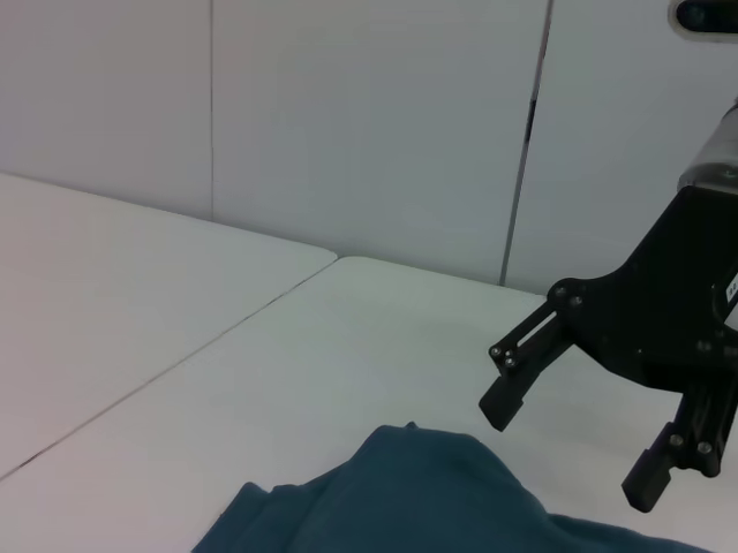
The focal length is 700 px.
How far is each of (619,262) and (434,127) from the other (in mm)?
245

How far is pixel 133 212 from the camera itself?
36.34 inches

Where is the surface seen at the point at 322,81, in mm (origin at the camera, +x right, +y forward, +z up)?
(-44, 802, 228)

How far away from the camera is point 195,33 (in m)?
0.843

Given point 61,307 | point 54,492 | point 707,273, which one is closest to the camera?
point 707,273

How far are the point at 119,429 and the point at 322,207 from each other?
442mm

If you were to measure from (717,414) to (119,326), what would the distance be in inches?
18.52

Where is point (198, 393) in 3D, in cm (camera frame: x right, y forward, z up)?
(-12.0, 52.3, -8.3)

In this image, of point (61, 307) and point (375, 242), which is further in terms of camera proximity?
point (375, 242)

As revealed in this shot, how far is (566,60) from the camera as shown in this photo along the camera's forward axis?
0.698 meters

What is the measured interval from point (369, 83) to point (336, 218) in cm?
16.5

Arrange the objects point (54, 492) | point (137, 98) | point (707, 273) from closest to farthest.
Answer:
point (707, 273)
point (54, 492)
point (137, 98)

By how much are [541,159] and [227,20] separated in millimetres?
394

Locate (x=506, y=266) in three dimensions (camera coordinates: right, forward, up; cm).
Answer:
(16.4, 79.3, 1.6)

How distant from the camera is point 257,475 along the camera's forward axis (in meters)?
0.440

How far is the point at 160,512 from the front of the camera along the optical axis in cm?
40.2

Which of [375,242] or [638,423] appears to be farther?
[375,242]

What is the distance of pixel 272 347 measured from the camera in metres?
0.604

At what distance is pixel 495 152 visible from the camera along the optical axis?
0.755 m

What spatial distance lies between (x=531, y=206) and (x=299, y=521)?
47.5 cm

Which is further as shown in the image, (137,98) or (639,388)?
(137,98)

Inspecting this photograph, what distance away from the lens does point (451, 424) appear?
1.687ft

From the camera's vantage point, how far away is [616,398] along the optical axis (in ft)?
1.885
